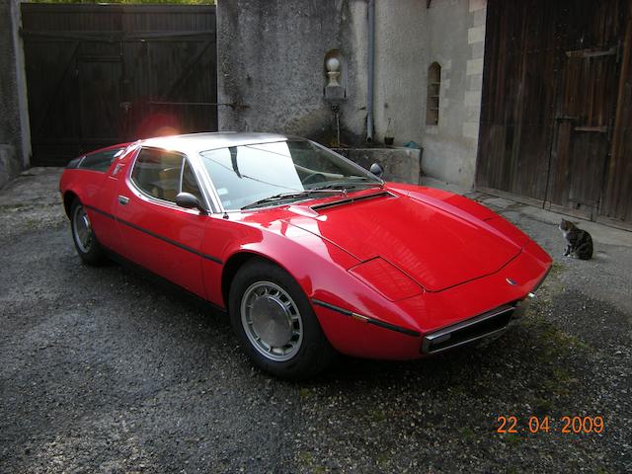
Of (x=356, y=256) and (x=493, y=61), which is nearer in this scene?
(x=356, y=256)

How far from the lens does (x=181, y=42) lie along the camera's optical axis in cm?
974

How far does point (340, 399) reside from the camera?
2930mm

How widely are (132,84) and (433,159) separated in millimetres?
5529

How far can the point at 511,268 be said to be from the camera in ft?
10.1

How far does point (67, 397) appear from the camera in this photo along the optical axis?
304 cm

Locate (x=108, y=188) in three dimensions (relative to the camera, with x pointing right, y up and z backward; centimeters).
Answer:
(-174, 41, -459)

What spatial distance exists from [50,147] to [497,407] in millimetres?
9628

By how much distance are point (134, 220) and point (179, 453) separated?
6.81 feet

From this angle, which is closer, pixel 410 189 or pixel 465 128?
pixel 410 189

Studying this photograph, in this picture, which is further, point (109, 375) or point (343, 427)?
point (109, 375)

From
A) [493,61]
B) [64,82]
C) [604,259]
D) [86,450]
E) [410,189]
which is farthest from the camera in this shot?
[64,82]

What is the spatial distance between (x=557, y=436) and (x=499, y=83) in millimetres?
6383

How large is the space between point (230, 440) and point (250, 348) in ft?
2.21

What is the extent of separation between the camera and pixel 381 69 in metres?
9.42

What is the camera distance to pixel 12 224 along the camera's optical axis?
7039 mm

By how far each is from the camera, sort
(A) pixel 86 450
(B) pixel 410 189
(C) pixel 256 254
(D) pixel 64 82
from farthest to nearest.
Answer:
1. (D) pixel 64 82
2. (B) pixel 410 189
3. (C) pixel 256 254
4. (A) pixel 86 450

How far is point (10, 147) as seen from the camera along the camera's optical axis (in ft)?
30.6

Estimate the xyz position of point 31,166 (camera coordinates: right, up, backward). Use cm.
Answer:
(-521, 129, -1006)

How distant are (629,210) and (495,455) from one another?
4.65 metres

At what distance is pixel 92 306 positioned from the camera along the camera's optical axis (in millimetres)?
4332

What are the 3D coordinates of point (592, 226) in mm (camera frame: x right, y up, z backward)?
(3177, 119, -6328)

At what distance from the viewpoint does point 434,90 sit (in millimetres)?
9773
